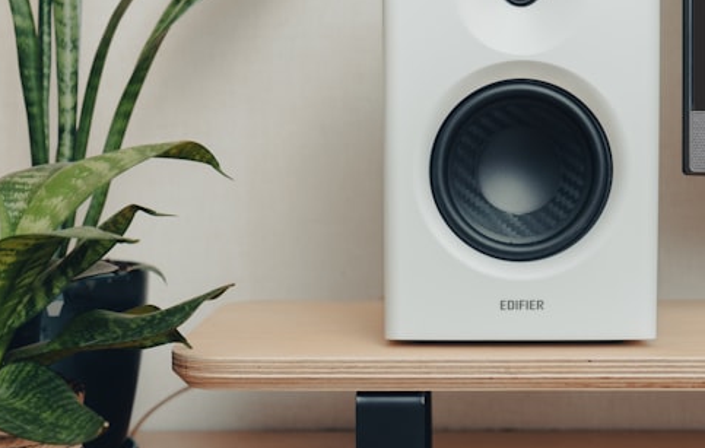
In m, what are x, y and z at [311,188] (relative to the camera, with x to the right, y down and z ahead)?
(-0.04, -0.03, 0.96)

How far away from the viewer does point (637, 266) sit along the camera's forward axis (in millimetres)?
663

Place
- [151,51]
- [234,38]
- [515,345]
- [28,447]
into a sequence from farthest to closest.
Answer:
[234,38]
[151,51]
[515,345]
[28,447]

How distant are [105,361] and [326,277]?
0.23m

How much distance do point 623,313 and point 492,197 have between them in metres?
0.11

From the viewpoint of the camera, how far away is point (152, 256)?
38.1 inches

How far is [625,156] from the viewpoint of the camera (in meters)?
0.66

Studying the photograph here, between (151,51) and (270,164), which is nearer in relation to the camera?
(151,51)

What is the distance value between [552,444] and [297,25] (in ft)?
1.39

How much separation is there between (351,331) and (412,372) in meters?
0.10

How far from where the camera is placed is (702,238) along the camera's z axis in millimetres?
938

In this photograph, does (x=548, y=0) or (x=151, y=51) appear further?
(x=151, y=51)

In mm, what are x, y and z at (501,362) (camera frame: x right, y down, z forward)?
(88, 82, 634)

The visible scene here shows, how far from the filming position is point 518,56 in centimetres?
65

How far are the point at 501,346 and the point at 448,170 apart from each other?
116 millimetres

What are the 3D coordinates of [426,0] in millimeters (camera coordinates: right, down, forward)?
(46, -138, 654)

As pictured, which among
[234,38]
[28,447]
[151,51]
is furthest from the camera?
[234,38]

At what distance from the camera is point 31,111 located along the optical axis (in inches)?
31.7

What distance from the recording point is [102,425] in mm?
564

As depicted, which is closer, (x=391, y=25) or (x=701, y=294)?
(x=391, y=25)

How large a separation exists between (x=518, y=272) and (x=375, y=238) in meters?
0.30

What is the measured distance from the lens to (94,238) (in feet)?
1.75

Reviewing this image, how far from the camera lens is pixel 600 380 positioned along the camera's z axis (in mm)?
630
